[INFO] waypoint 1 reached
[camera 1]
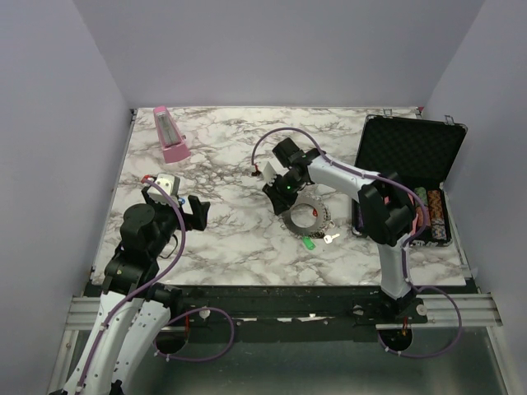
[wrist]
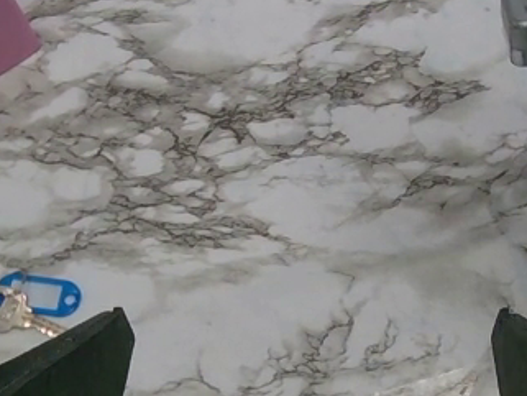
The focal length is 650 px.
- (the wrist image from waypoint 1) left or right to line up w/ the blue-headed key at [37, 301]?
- Left.
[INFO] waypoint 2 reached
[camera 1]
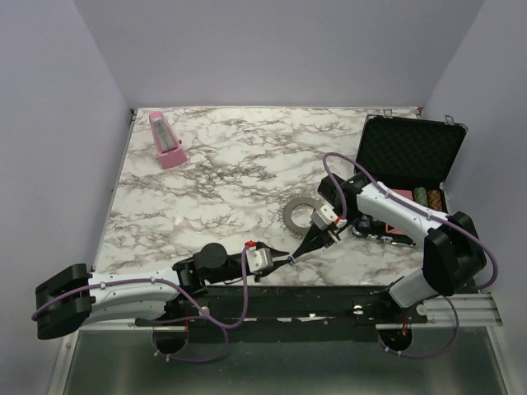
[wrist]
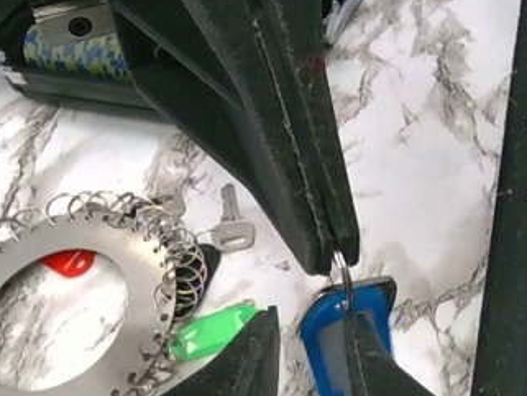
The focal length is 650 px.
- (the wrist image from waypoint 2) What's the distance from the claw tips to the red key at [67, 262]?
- 27.2 cm.
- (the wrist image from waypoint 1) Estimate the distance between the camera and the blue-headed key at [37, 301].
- 37.0 cm.
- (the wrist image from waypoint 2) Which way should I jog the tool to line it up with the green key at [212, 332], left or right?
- Left.
